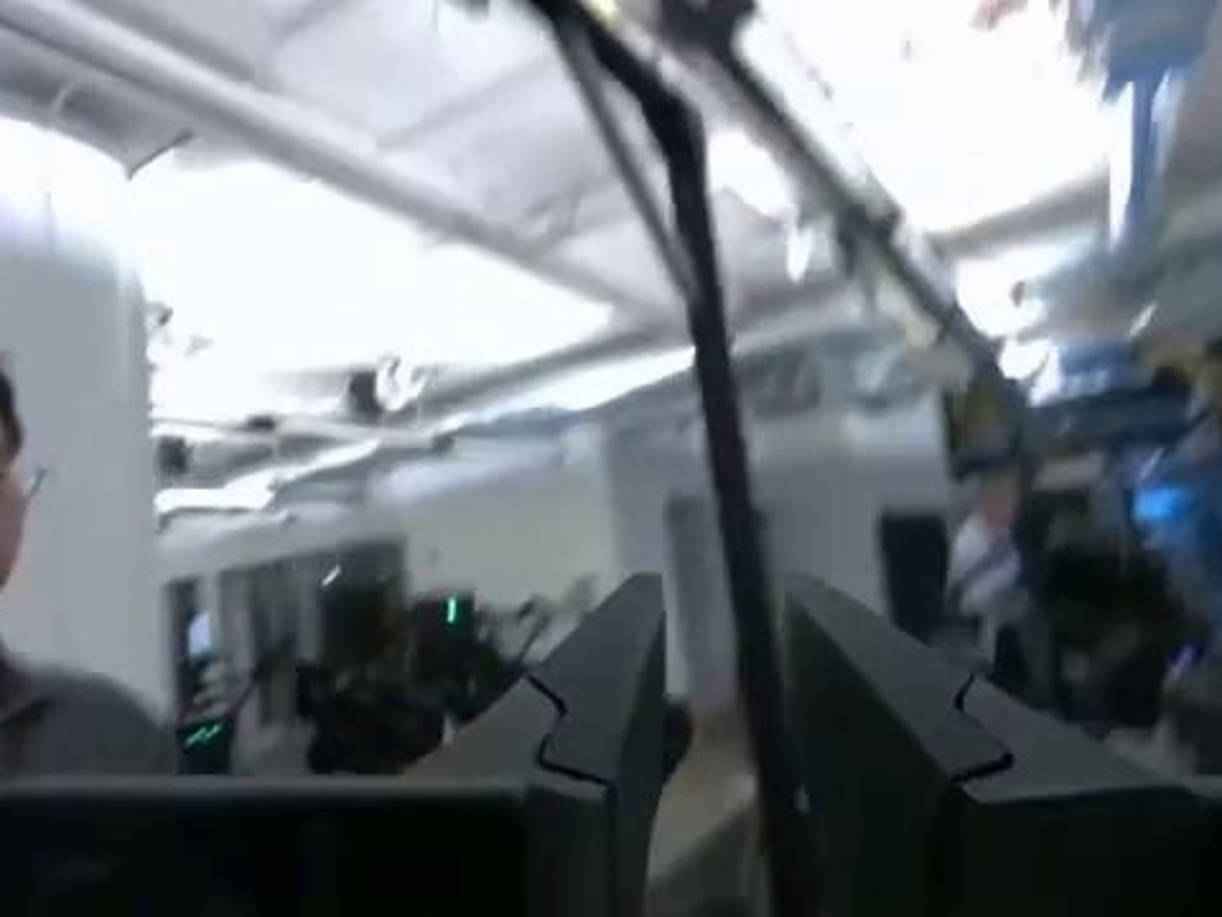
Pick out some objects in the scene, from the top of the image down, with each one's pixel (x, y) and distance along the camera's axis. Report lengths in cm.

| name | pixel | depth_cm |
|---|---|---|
| ceiling light | [963, 126] | 257.0 |
| ceiling light | [800, 245] | 332.6 |
| ceiling light | [271, 266] | 277.2 |
| ceiling light | [586, 388] | 398.1 |
| black pole | [744, 582] | 84.4 |

